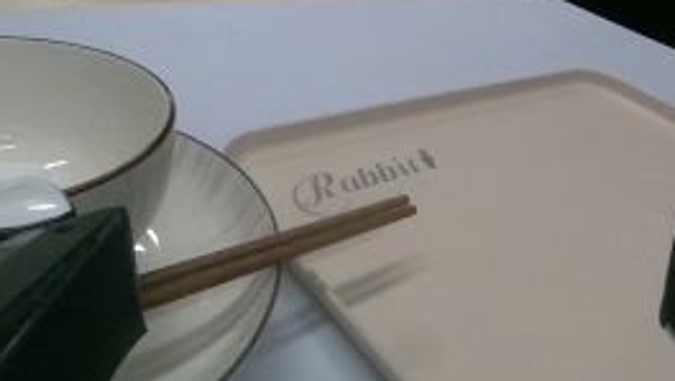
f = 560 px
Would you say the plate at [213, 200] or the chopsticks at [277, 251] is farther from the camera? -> plate
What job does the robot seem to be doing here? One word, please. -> Table-setting
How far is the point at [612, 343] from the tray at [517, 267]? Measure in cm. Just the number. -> 5.2
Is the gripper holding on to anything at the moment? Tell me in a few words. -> Nothing, its jaws look open
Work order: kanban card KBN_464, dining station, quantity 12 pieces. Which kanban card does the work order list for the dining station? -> The work order lists kanban card KBN_464.
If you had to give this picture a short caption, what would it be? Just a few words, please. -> Tableware beside a Rabbit tray
